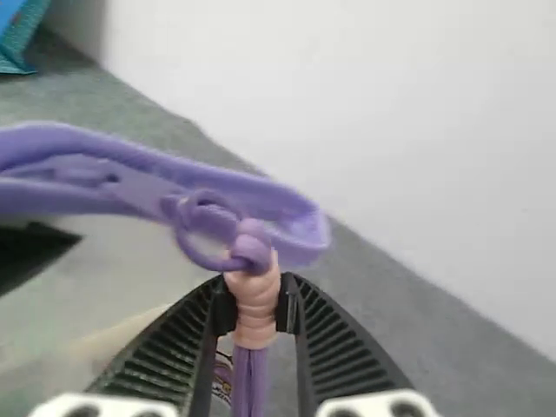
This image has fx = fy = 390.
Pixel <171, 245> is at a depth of 15.5 inches.
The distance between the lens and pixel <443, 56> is 15.5 inches.
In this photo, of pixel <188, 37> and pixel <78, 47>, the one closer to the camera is pixel <188, 37>.
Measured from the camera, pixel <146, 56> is 21.2 inches away.
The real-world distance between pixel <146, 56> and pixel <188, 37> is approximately 3.1 inches.
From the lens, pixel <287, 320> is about 4.3 inches away.
